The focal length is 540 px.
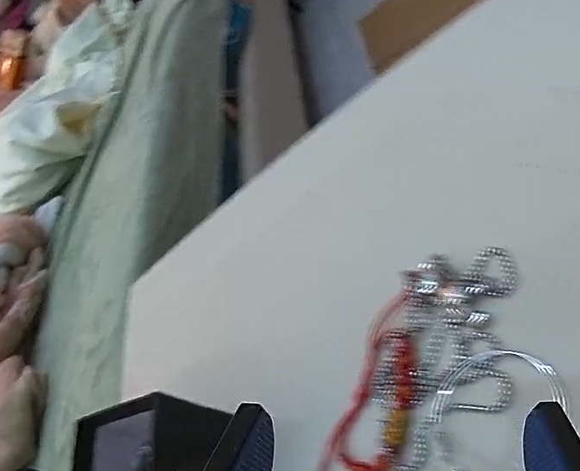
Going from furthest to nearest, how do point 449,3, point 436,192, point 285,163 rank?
point 449,3 → point 285,163 → point 436,192

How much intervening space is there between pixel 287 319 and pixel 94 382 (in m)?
0.261

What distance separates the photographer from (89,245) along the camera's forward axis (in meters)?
0.629

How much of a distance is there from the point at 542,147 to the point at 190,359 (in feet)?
0.821

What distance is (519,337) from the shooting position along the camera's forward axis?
0.182 m

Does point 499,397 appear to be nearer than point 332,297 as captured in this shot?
Yes

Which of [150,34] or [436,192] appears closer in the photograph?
[436,192]

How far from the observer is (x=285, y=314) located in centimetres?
29.0

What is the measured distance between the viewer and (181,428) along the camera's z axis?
0.807 feet

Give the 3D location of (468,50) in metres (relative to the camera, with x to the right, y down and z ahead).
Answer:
(0.094, -0.104, 0.271)

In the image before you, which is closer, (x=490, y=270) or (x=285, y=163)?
(x=490, y=270)

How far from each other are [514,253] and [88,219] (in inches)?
23.95

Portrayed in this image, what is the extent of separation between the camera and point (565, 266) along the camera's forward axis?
0.178 meters

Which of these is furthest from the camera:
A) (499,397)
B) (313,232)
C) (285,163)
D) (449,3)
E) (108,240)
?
(449,3)

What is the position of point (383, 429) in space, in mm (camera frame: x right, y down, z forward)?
(37, 81, 210)

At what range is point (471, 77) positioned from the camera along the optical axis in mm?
259

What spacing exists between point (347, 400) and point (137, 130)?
0.573 meters

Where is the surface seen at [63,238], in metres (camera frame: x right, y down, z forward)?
(-0.331, -0.002, 0.731)

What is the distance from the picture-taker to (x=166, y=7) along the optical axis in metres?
0.987

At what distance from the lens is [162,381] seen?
1.184ft

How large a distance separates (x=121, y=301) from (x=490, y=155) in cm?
37.5

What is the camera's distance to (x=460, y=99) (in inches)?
10.21

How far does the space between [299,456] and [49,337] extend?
1.606 ft
